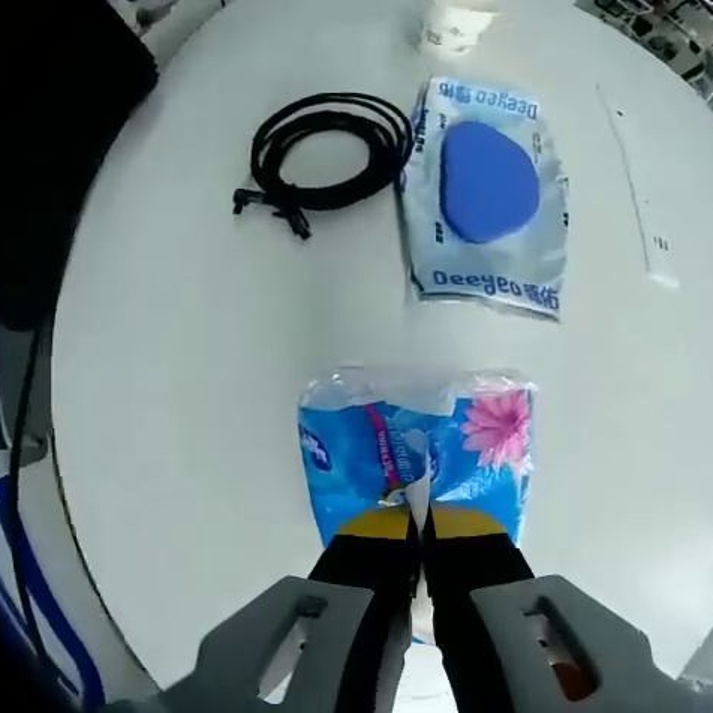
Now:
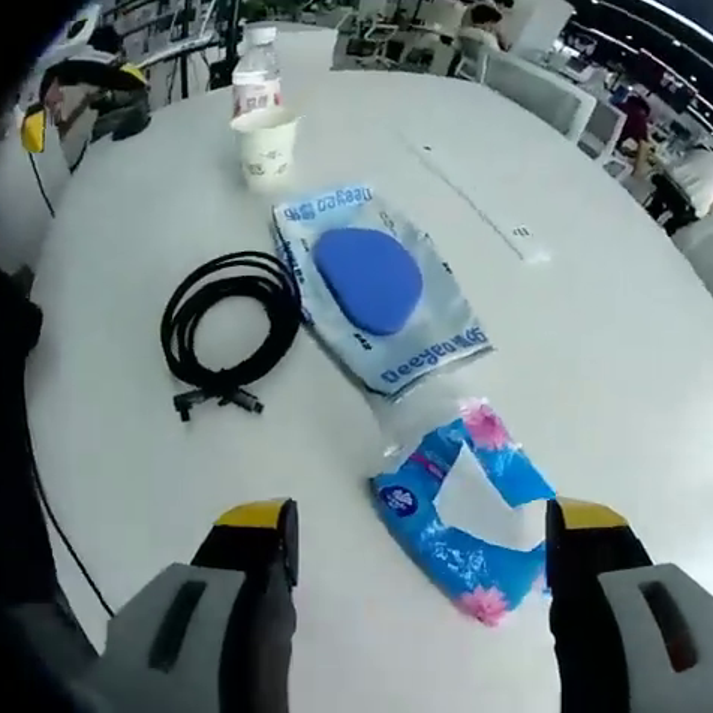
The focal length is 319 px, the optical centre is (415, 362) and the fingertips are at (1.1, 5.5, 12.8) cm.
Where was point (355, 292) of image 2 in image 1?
[462, 187]
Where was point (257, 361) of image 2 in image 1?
[330, 194]
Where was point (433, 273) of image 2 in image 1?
[549, 216]
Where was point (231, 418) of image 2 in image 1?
[277, 232]
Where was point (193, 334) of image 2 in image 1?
[291, 146]
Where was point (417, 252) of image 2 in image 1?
[546, 188]
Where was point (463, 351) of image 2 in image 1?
[527, 302]
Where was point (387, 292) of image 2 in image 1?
[492, 205]
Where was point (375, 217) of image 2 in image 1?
[526, 135]
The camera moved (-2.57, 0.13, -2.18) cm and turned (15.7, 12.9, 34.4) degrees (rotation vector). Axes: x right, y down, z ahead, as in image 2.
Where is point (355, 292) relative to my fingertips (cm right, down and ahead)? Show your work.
Match in image 1: (462, 187)
Lens distortion: too large to triangulate
Depth ≈ 24.4 cm
Right of the camera ≈ -4.7 cm
Down from the camera ≈ -5.5 cm
Offset = (right, down, depth) - fingertips = (-4.7, -5.5, 24.4) - (1.1, 5.5, 12.8) = (-5.8, -11.0, 11.6) cm
Would the fingertips close on that exact spot? no
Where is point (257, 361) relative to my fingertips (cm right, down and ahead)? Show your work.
Match in image 1: (330, 194)
Lens distortion: too large to triangulate
Depth ≈ 19.6 cm
Right of the camera ≈ -10.6 cm
Down from the camera ≈ -0.1 cm
Offset = (right, down, depth) - fingertips = (-10.6, -0.1, 19.6) - (1.1, 5.5, 12.8) = (-11.7, -5.6, 6.8) cm
Would the fingertips close on that exact spot? no
